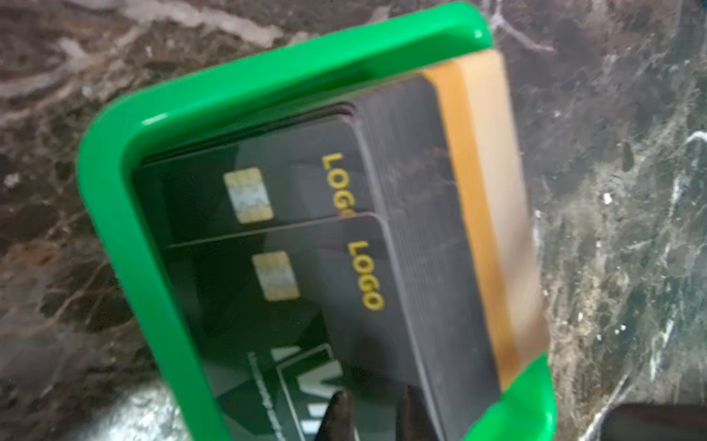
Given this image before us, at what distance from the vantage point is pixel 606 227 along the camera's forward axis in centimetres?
24.1

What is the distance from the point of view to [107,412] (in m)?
0.110

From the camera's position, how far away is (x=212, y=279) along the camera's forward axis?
0.105 metres

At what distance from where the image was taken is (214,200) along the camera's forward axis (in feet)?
0.317

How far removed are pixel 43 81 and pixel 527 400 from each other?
154mm

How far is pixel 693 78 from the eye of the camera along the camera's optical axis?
29.0 centimetres

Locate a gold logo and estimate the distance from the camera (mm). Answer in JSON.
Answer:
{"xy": [334, 174], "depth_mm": 87}

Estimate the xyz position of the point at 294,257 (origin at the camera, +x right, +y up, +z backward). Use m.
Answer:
(-0.012, -0.007, -0.096)

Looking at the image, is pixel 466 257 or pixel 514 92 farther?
pixel 514 92

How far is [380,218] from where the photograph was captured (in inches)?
3.54

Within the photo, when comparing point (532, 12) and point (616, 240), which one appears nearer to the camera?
point (532, 12)

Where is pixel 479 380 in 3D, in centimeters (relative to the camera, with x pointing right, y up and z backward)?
(3.3, -3.8, -11.8)

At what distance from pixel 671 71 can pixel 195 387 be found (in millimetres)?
320

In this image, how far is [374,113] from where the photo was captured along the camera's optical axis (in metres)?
0.086

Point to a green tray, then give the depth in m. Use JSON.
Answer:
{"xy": [300, 54], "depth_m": 0.079}

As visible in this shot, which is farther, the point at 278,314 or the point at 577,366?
the point at 577,366

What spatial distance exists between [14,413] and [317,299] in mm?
66

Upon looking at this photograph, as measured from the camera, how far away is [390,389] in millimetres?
104

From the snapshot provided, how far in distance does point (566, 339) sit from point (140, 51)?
8.85 inches
